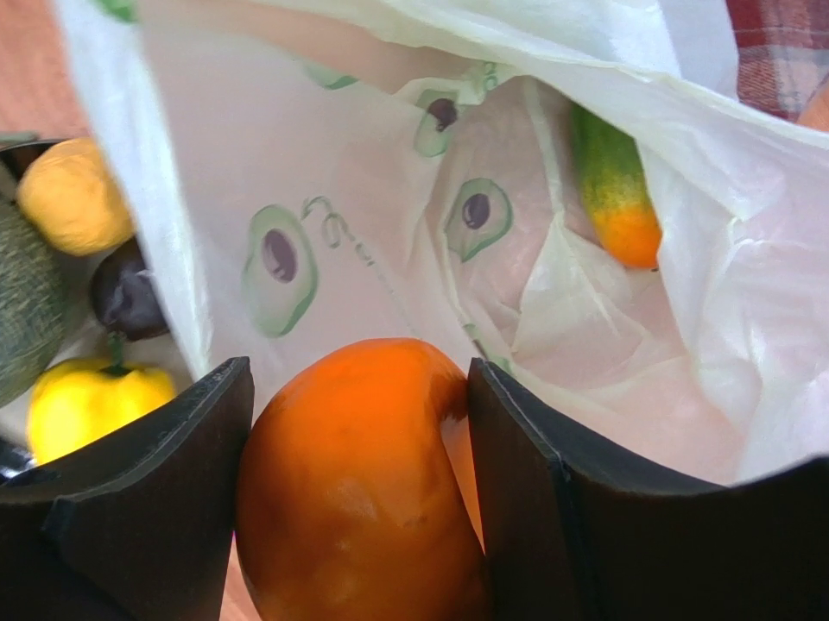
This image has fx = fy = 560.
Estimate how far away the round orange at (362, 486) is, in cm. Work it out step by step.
True size ~ 4.7 cm
Edge pixels: (236, 499), (455, 477)
Apparent size = sqrt((455 - 236)**2 + (499 - 477)**2) = 220 px
Depth = focal length * true size / apparent size = 560 * 4.7 / 220 = 12.0 cm
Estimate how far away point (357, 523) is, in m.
0.11
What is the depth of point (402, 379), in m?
0.13
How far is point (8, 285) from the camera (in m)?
0.24
